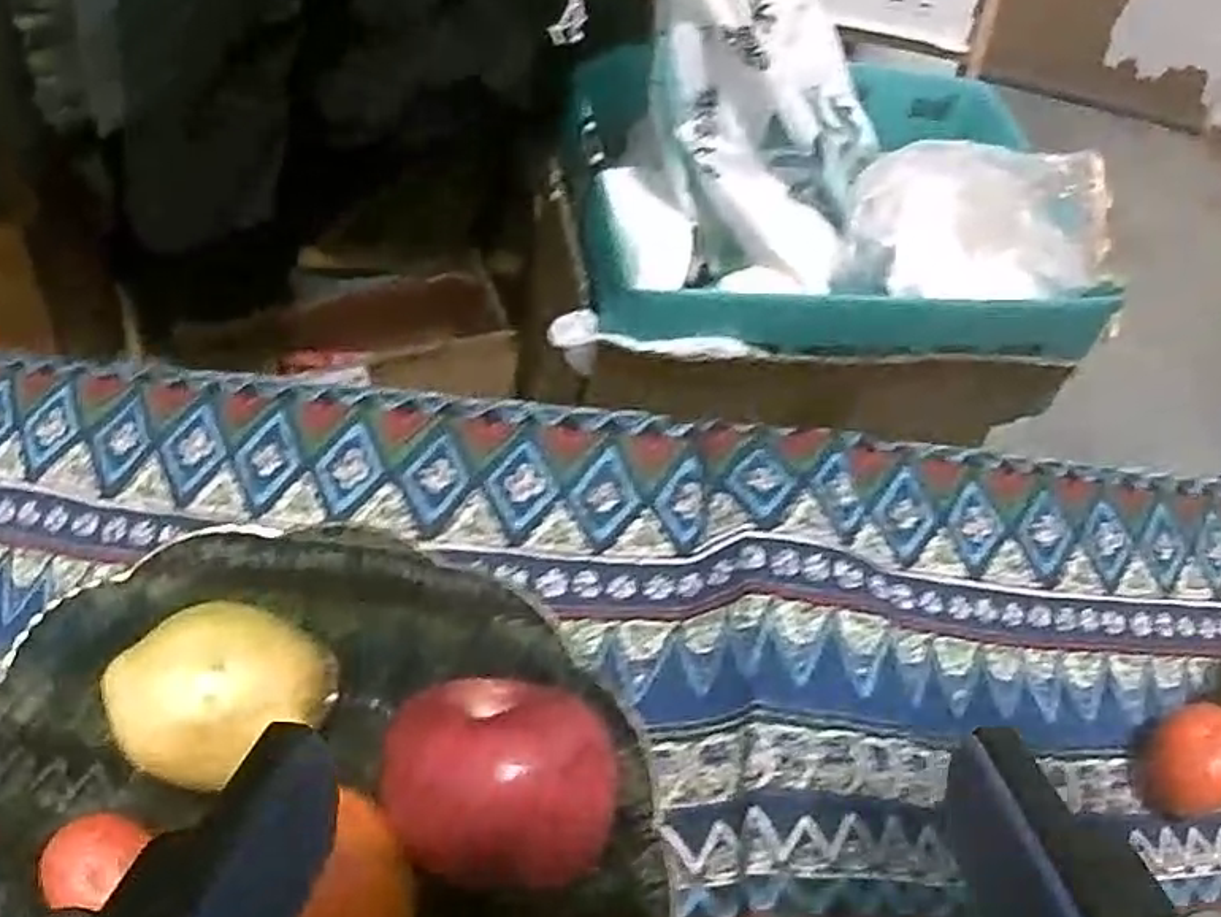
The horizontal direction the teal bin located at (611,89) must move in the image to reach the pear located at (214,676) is left.
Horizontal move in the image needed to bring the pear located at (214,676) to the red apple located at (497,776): right.
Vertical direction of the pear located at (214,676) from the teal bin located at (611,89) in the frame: down
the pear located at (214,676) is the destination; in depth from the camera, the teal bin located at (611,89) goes closer
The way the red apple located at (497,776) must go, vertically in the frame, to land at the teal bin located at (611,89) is up.
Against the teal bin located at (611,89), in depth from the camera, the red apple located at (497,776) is closer.
